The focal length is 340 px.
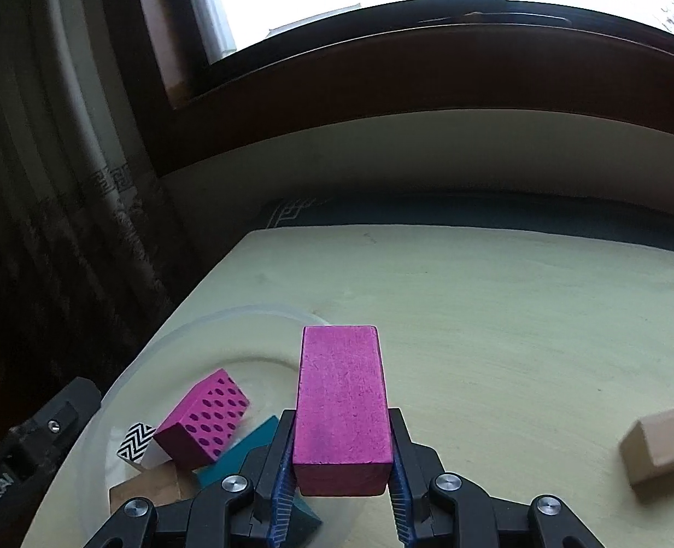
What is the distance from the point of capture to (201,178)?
0.596m

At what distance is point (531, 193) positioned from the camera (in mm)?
386

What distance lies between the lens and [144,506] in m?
0.060

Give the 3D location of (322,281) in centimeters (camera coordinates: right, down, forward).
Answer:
(-1.4, 0.8, 33.1)

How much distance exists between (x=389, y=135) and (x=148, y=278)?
1.662ft

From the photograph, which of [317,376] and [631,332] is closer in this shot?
[317,376]

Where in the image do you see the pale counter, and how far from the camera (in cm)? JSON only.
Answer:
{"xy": [534, 330], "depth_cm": 21.7}

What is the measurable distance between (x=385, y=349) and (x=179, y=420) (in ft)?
0.490

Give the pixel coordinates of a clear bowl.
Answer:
(135, 368)

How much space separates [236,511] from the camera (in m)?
0.065

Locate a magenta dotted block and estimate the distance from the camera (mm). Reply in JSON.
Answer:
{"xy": [206, 420], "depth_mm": 173}

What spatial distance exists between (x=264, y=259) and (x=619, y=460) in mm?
392

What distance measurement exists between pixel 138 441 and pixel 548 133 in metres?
0.516

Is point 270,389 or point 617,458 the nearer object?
point 617,458

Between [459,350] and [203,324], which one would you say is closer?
[459,350]

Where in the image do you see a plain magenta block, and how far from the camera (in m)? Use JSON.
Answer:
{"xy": [343, 412], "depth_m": 0.105}

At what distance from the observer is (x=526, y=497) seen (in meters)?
0.126

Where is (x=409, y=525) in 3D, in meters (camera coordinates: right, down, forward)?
(0.017, 0.059, 0.063)

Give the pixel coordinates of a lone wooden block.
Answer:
[670, 450]

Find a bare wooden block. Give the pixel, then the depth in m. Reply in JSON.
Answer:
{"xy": [151, 486], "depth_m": 0.152}

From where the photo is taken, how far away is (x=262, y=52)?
0.487m

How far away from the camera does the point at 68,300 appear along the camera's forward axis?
23.12 inches

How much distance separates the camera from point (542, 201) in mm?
364
